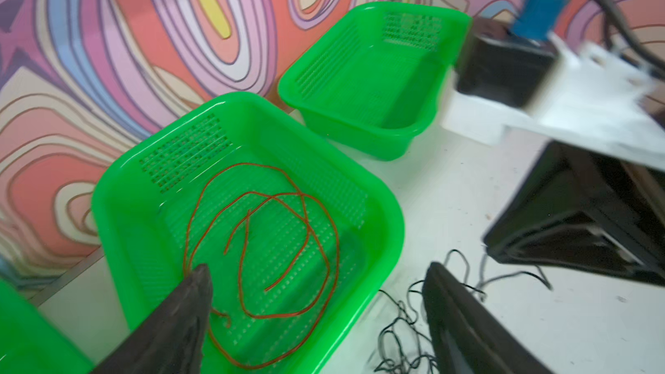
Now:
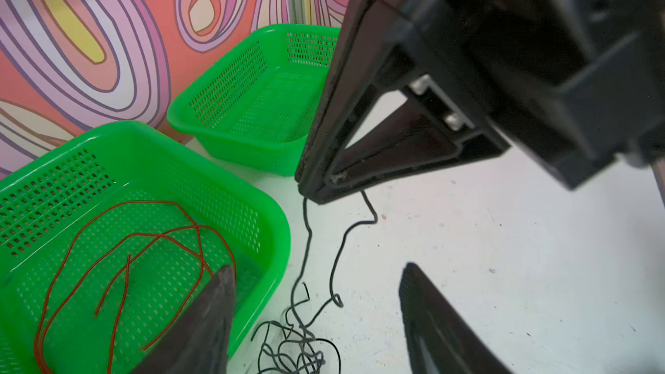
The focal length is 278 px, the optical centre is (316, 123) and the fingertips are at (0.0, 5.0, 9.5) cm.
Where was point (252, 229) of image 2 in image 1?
[358, 208]
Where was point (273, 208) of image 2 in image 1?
[387, 195]
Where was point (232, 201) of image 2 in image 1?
[341, 179]
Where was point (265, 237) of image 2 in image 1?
[376, 219]
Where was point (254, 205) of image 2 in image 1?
[365, 187]
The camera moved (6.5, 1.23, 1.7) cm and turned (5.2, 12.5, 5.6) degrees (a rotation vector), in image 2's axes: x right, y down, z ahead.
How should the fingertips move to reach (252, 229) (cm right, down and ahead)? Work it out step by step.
Match in image 1: (358, 208)
Lens distortion: small
With the camera's turn undone = (358, 208) rotated by (-5.2, -12.5, -5.6) degrees = (307, 234)
Parallax in x = 307 - 252 = 55 px
Pixels from centre = 307 - 316 = -9 px
Depth = (focal length * move right - pixels from centre * move ahead) / parallax = (278 * 6.5 - (-9) * 1.7) / 55 = (1807 - (-15.3)) / 55 = 1822.3 / 55 = 33.1 cm
Right of the camera ~ -7.8 cm
Down from the camera ~ 11.8 cm
Offset = (right, down, depth) - fingertips = (-7.8, 11.8, 33.1) - (0.0, 5.0, 9.5) = (-7.8, 6.8, 23.6) cm
Is that point where the fingertips would close? no
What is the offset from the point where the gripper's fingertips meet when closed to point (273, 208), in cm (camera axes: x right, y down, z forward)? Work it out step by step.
Match in image 1: (387, 195)
Lens distortion: small
With the camera's turn undone = (387, 195) rotated by (-5.2, -12.5, -5.6) degrees = (334, 215)
Parallax in x = 334 - 273 = 61 px
Pixels from centre = 334 - 316 = 18 px
Depth = (focal length * move right - pixels from centre * move ahead) / parallax = (278 * 6.5 - 18 * 1.7) / 61 = (1807 - 30.6) / 61 = 1776.4 / 61 = 29.1 cm
Right of the camera ~ -4.6 cm
Down from the camera ~ 8.4 cm
Offset = (right, down, depth) - fingertips = (-4.6, 8.4, 29.1) - (0.0, 5.0, 9.5) = (-4.6, 3.4, 19.6) cm
Is that point where the fingertips would close? no
